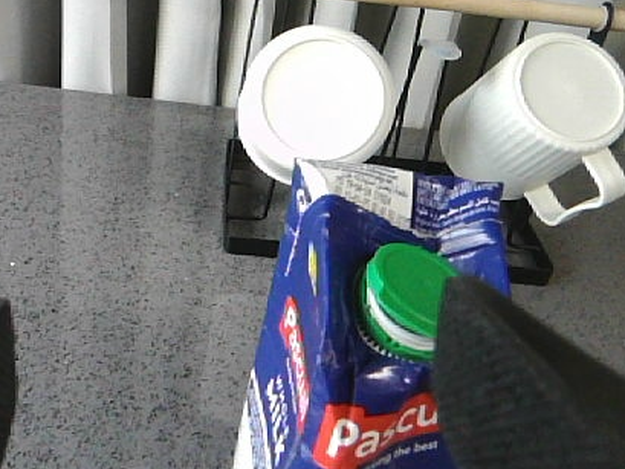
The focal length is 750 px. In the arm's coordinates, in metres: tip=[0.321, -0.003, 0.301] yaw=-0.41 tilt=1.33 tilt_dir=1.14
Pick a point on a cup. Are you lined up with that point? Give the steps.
Cup: at (546, 110)
Spot straight below the gripper: below the picture
Gap right in the picture ≈ 0.188 m
Gap up in the picture ≈ 0.283 m
Picture right, in the arm's axes = (cos(yaw), sin(yaw)) = (cos(-0.41), sin(-0.41)) = (0.917, -0.399)
Picture up, in the arm's axes = (-sin(yaw), cos(yaw)) = (0.399, 0.917)
Move = gap right × picture right + gap up × picture up = 0.188 × (0.917, -0.399) + 0.283 × (0.399, 0.917) = (0.285, 0.184) m
Goal = tip + move = (0.321, -0.003) + (0.285, 0.184) = (0.606, 0.181) m
Length of the move = √(0.285² + 0.184²) = 0.339 m
Lined up (within 0.02 m)? 0.339 ≥ 0.02, so no
